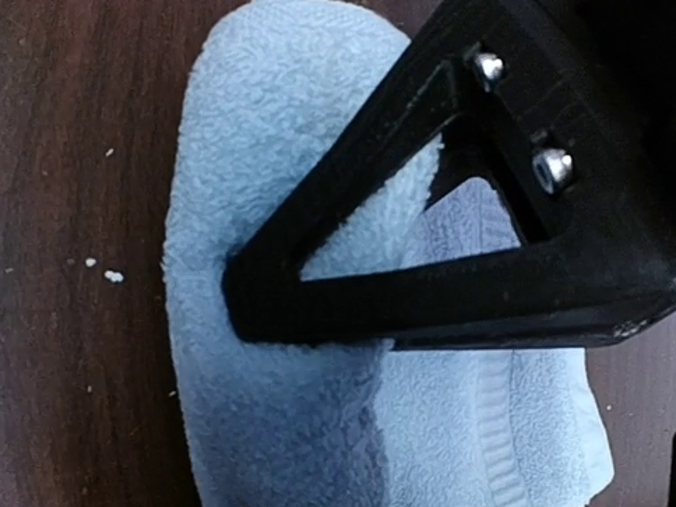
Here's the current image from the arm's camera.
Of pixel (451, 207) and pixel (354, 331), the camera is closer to pixel (354, 331).
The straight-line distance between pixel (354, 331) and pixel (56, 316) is 7.7 cm.
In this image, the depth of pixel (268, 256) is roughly 8.7 cm.
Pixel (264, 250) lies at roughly 8.7 cm from the camera.
